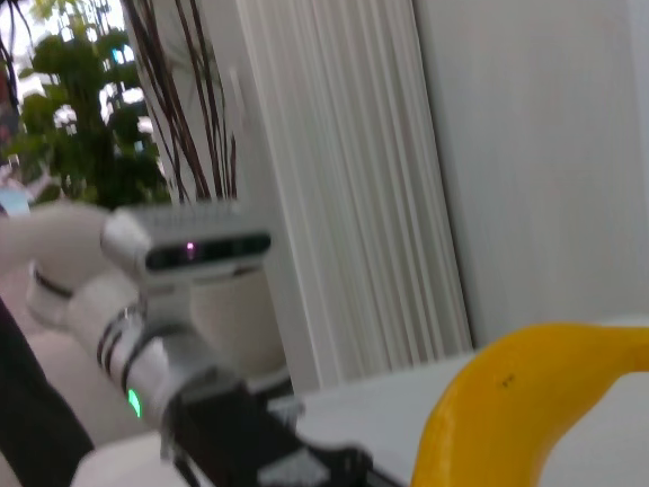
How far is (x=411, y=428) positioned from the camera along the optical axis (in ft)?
1.841

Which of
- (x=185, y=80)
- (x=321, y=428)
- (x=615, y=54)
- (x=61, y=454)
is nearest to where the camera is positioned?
(x=321, y=428)

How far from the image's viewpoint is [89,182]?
140.97 inches

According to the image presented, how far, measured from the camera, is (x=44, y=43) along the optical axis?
3.237 m

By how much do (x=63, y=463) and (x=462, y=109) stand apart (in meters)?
1.205

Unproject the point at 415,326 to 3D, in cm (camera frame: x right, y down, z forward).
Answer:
(26.0, 23.8, 195.5)

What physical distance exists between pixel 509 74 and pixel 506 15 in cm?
11.0

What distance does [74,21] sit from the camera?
10.628 ft

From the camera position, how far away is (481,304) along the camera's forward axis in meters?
1.811

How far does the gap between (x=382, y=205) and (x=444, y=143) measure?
0.234 metres

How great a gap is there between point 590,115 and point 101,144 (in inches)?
117.51

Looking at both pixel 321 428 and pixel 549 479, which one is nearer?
pixel 549 479

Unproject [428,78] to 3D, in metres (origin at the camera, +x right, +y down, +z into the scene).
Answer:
(0.276, -0.437, 1.821)

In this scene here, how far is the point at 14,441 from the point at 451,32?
1.320 meters

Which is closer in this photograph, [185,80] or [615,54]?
[615,54]

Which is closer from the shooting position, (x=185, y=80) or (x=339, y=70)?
(x=339, y=70)

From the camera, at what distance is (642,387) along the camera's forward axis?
558 mm

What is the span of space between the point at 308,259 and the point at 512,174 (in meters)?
0.653

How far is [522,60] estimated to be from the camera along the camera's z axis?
4.118 feet

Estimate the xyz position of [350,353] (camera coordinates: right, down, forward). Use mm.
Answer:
(75, 311, 1925)

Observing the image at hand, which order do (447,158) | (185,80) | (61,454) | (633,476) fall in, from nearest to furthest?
1. (633,476)
2. (61,454)
3. (447,158)
4. (185,80)

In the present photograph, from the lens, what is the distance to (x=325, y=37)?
1.748 metres

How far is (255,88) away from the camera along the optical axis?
1.742 meters
